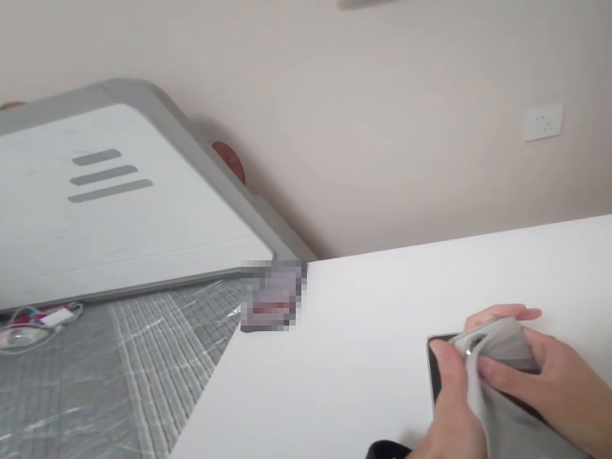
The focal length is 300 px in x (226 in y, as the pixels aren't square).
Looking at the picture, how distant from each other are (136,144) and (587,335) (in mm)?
837

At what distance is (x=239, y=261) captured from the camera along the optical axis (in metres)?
0.90

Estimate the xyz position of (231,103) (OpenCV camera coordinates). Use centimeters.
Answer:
(-18.4, -45.2, 93.3)

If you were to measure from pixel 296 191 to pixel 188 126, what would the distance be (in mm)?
343

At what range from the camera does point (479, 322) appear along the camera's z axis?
0.648 ft

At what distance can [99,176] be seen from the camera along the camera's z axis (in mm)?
789

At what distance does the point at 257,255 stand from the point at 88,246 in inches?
17.18

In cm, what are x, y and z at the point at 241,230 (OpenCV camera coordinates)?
(-14.9, 0.6, 83.8)

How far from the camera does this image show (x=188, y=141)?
0.69m

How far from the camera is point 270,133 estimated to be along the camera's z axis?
92.9cm

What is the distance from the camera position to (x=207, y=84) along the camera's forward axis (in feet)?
3.09

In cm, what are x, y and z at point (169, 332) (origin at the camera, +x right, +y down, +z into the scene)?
(-31.7, 34.0, 85.6)

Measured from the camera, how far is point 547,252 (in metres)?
0.32

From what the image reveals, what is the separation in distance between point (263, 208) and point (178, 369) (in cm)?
49.6

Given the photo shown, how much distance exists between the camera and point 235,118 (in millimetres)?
931

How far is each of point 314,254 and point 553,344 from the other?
82.4cm

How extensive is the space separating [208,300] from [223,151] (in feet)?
1.68

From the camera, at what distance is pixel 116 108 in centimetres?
65.6
